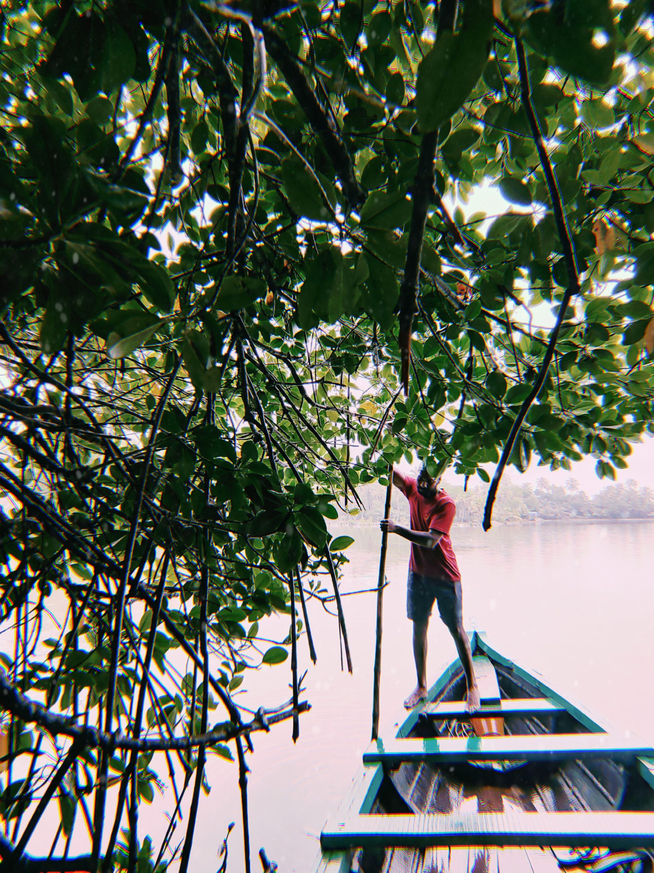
(1) What distance is there between the man standing on canoe at pixel column 432, row 576 and the wooden seat plank at pixel column 495, row 708? A rough figure will do. Tell me briefly.
Solution: That's roughly 3 feet.
(2) Estimate the distance between the camera and the tree branch at pixel column 570, row 278. A rough figure will do. Tell me briefly.
Solution: Its depth is about 3 feet.
(3) From end to end, how long is the wooden seat plank at pixel column 495, row 708? A rough figure will do. Tell me briefly.
Solution: Roughly 3 feet at its longest.
(4) real length of the man standing on canoe at pixel column 432, row 576? A rough figure will do. Tell me briefly.
Solution: 6 feet or so.
